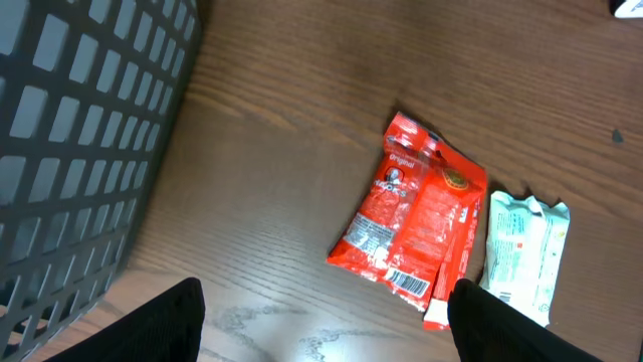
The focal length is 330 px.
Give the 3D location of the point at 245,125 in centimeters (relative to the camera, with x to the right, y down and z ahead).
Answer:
(-8.3, -6.0, 34.6)

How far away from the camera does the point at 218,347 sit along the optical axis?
1.144 ft

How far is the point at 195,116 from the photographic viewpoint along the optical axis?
0.347 metres

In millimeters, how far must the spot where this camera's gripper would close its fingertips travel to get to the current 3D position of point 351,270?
247

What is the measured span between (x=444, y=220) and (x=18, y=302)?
32.1 cm

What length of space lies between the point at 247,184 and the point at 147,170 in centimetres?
9.6

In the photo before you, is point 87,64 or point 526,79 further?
point 526,79

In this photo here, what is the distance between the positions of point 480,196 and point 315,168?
0.547 feet

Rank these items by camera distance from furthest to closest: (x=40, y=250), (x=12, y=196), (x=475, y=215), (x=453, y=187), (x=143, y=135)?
(x=475, y=215) > (x=453, y=187) > (x=143, y=135) > (x=40, y=250) > (x=12, y=196)

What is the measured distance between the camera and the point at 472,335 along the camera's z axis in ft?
0.269

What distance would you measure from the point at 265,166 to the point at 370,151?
4.38 inches

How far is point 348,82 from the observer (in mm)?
344

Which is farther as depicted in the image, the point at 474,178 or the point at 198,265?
the point at 198,265

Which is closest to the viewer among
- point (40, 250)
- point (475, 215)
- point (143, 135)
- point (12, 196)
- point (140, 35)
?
point (12, 196)

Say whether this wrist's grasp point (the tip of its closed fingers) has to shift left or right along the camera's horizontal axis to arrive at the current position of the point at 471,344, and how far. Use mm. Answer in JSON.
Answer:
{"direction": "right", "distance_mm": 39}

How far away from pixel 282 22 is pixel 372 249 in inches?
9.96

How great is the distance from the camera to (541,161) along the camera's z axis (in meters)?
0.340

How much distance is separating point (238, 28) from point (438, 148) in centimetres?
24.4

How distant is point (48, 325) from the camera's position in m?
0.232

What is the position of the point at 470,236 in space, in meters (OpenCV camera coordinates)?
(0.150, 0.057, 0.333)

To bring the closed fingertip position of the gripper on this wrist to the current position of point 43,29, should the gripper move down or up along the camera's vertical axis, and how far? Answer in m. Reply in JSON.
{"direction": "up", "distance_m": 0.105}

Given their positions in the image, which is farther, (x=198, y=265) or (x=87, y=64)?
(x=198, y=265)

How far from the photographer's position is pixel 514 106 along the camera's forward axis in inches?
13.38

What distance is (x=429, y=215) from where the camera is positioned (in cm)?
30.8

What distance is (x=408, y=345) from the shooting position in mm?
344

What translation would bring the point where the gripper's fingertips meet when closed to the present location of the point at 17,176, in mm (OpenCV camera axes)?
(-155, -36, 69)

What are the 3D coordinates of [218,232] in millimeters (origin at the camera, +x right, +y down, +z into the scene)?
(-112, 55, 347)
